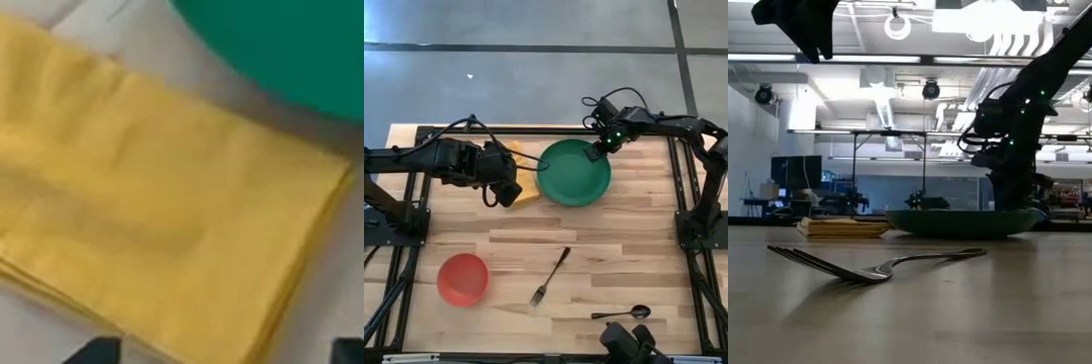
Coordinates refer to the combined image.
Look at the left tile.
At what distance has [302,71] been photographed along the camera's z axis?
34.0 cm

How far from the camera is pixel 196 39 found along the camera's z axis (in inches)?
14.70

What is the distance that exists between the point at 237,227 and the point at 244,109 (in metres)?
0.058

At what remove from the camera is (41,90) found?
0.366 metres

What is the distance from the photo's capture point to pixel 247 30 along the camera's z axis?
346mm

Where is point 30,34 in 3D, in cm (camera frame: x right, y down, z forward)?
(-7.1, -6.8, 37.1)

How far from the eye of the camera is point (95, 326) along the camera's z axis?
34.5 cm

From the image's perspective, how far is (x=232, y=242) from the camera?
337 millimetres

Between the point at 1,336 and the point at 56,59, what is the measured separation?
0.427ft

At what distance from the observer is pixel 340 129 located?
357mm

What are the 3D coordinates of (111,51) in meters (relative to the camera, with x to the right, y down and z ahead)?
(-0.033, -0.061, 0.376)

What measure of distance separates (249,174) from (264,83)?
4.0 cm

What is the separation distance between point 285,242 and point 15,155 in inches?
5.08

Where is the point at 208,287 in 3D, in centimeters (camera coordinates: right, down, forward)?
(1.1, 4.6, 33.3)

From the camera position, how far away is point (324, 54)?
34.4cm

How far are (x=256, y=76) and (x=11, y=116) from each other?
115 millimetres

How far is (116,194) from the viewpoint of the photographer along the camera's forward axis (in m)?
0.351
